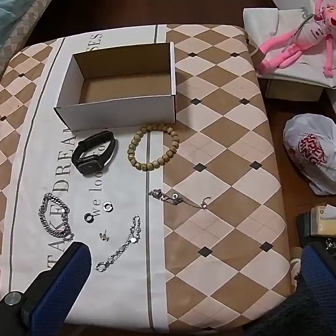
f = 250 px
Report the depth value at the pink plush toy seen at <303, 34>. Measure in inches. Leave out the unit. 28.3
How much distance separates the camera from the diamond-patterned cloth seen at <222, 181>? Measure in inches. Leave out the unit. 13.8
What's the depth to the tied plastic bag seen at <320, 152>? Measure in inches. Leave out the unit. 24.9
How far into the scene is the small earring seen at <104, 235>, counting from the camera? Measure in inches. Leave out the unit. 13.0
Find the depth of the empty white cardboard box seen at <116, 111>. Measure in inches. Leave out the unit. 14.0
